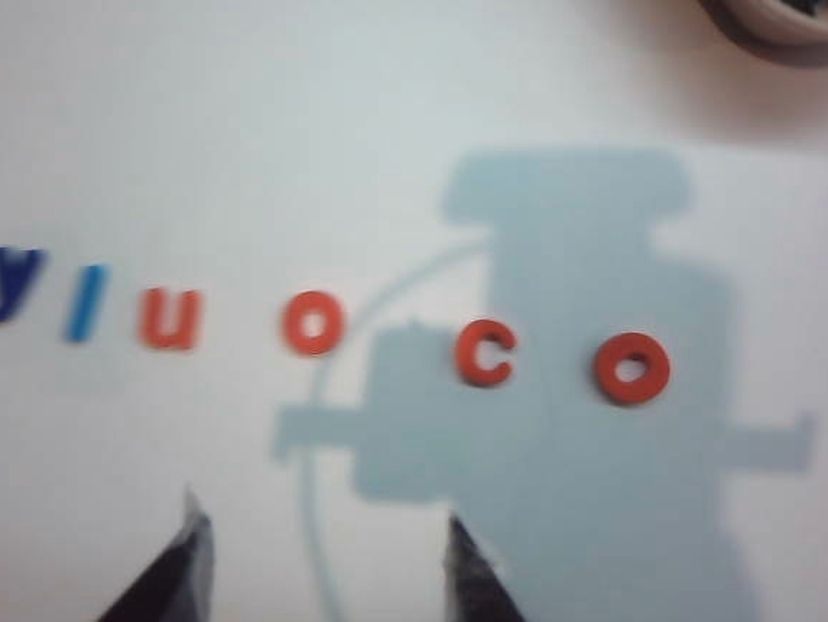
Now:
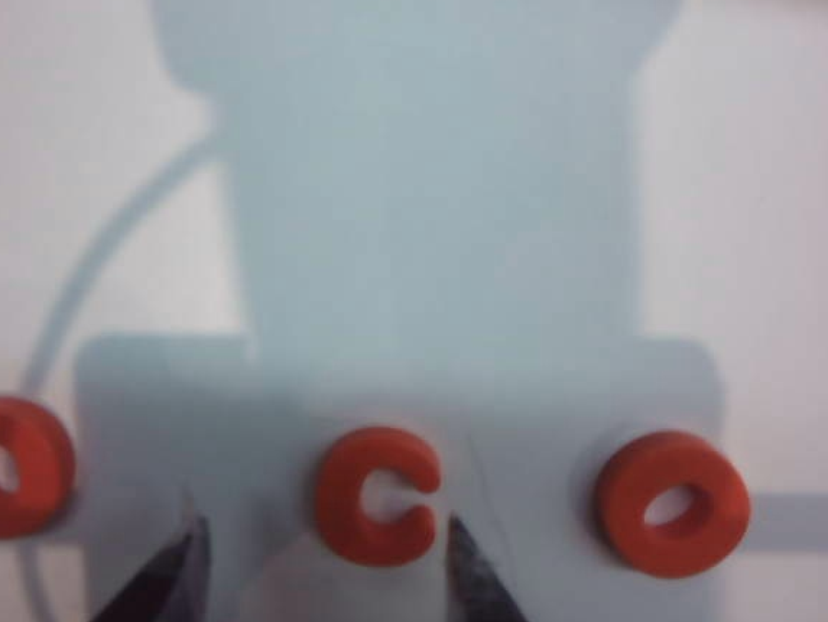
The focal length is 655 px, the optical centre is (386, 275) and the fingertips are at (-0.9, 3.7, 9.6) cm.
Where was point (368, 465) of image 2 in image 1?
[481, 336]
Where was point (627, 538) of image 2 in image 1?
[605, 380]
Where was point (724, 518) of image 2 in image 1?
[655, 371]
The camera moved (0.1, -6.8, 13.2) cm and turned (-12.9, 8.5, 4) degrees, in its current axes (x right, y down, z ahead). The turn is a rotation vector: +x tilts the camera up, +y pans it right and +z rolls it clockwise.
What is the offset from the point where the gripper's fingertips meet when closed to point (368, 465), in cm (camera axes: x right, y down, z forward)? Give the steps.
In image 1: (481, 336)
Lens distortion: small
Corrected for the turn = (481, 336) rotated by (12.9, -8.5, -4) degrees = (382, 184)
Parallax in y = 184 - 465 = -281 px
Pixels from centre = 184 - 275 = -91 px
Depth = (focal length × move down - pixels from centre × move ahead) / parallax = (655 × (-6.8) - (-91) × 13.2) / (-281) = (-4454 - (-1201.2)) / (-281) = -3252.8 / (-281) = 11.6 cm
Right of the camera = (x - centre x) × depth / focal length = (368 - 386) × 11.6 / 655 = -0.3 cm
Down from the camera = (y - centre y) × depth / focal length = (465 - 275) × 11.6 / 655 = 3.4 cm
Offset = (right, down, depth) - fingertips = (-0.3, 3.4, 11.6) - (-0.9, 3.7, 9.6) = (0.6, -0.3, 2.0) cm
Is that point where the fingertips would close? no
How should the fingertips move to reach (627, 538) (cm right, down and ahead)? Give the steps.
In image 1: (605, 380)
Lens distortion: small
Corrected for the turn = (605, 380) rotated by (12.9, -8.5, -4) degrees = (501, 219)
Parallax in y = 219 - 538 = -319 px
Pixels from centre = 219 - 275 = -56 px
Depth = (focal length × move down - pixels from centre × move ahead) / parallax = (655 × (-6.8) - (-56) × 13.2) / (-319) = (-4454 - (-739.2)) / (-319) = -3714.8 / (-319) = 11.6 cm
Right of the camera = (x - centre x) × depth / focal length = (627 - 386) × 11.6 / 655 = 4.3 cm
Down from the camera = (y - centre y) × depth / focal length = (538 - 275) × 11.6 / 655 = 4.7 cm
Offset = (right, down, depth) - fingertips = (4.3, 4.7, 11.6) - (-0.9, 3.7, 9.6) = (5.2, 1.0, 2.0) cm
Is that point where the fingertips would close? no
